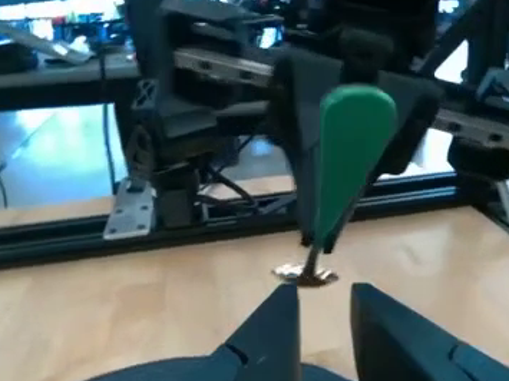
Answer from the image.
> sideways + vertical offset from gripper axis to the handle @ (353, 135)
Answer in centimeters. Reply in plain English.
In the gripper's own frame, pointing the fingers straight at the handle @ (353, 135) calls for a shift of 0.9 cm right and 3.5 cm up.
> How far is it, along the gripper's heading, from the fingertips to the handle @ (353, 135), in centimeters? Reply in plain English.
In the pointing direction, the distance still to close between the jaws and the handle @ (353, 135) is 1.8 cm.
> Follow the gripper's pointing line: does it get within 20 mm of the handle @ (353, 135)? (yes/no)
No
